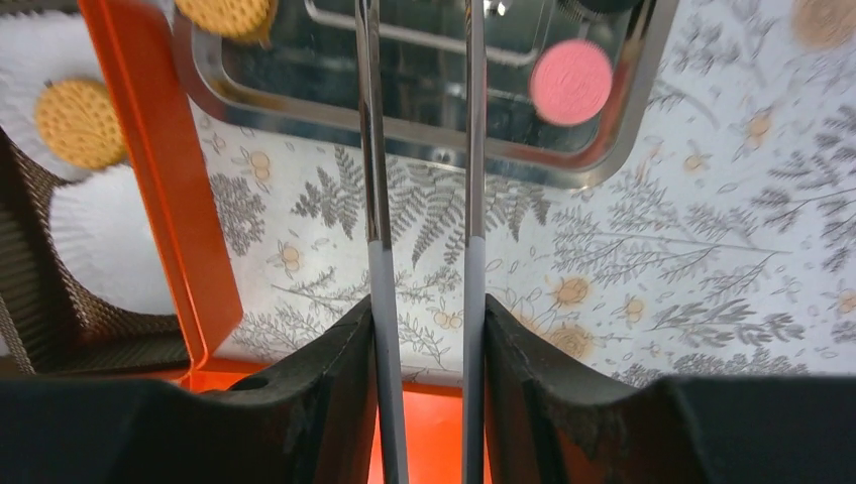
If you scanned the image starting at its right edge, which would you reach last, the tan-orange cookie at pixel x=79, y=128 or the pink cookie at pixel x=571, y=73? The tan-orange cookie
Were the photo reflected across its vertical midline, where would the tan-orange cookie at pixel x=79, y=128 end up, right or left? Right
